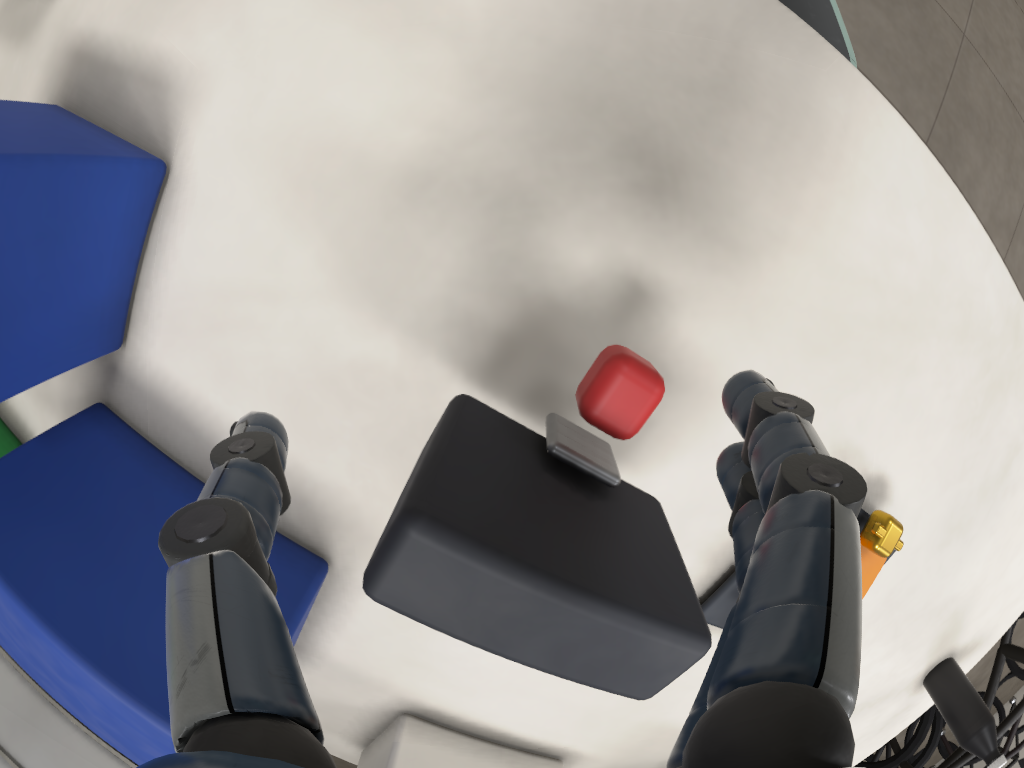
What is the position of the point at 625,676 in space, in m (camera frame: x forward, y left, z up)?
(0.160, -0.046, -0.120)

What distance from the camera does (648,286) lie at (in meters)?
0.291

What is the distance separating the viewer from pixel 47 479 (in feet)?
0.776

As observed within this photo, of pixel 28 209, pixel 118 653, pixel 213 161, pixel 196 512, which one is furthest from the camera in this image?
pixel 213 161

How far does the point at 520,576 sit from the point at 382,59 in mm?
311

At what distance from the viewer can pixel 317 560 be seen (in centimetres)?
36.8

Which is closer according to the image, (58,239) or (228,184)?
(58,239)

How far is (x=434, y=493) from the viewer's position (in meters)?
0.154

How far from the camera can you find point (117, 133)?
26.0 cm

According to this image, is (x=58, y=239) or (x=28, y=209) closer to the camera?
(x=28, y=209)

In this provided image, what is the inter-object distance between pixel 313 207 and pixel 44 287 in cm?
21.0

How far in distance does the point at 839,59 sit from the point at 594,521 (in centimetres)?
36.6

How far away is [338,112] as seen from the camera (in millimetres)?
261

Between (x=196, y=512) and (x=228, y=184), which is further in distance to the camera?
(x=228, y=184)

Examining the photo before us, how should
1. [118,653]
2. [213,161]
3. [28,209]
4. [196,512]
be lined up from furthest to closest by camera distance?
[213,161]
[118,653]
[28,209]
[196,512]

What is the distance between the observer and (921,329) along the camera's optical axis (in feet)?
0.931

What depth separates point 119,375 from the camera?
334mm

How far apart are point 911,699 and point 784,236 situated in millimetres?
887

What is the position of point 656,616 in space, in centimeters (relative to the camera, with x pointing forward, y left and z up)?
(15.5, -5.5, -8.8)

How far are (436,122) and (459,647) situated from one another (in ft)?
1.491

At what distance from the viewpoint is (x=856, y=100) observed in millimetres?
232

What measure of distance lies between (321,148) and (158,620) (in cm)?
34.7

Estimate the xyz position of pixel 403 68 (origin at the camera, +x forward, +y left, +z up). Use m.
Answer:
(0.250, 0.071, 0.207)
